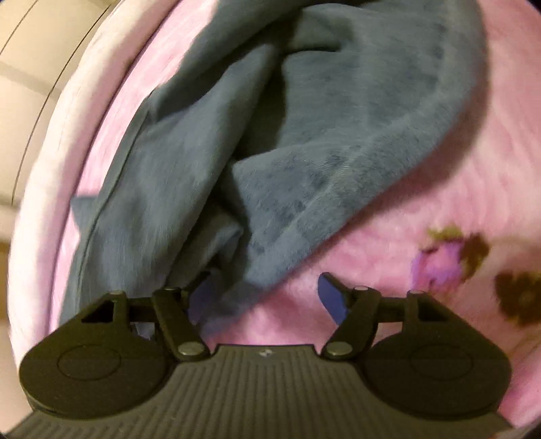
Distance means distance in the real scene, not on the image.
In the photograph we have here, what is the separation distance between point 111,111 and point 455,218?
2.231 feet

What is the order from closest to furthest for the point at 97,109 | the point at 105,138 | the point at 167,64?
the point at 167,64, the point at 105,138, the point at 97,109

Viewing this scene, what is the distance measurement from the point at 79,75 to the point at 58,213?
413 mm

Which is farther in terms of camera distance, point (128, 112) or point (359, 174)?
point (128, 112)

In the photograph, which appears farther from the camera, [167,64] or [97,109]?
[97,109]

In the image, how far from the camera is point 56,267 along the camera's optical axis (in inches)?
19.31

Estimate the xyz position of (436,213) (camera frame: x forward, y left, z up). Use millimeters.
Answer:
(109, -87, 0)

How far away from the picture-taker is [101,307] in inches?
2.89

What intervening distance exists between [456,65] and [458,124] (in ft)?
0.118

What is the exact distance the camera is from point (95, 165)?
446mm

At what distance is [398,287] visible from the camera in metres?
0.112

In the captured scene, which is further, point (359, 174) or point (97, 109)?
point (97, 109)

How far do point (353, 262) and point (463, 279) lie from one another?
6.1cm

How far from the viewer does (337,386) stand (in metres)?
0.046

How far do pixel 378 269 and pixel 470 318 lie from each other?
0.059 metres

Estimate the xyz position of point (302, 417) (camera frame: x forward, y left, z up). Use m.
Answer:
(0.038, -0.007, -0.041)

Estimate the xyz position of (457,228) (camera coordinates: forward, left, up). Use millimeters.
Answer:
(99, -96, -7)

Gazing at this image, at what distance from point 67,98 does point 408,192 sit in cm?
83.4

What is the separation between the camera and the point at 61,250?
0.479 meters

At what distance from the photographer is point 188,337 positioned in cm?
6.5

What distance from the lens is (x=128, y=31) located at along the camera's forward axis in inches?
19.31

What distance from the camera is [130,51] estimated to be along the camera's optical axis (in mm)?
526

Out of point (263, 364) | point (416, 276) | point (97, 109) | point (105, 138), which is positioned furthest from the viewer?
point (97, 109)
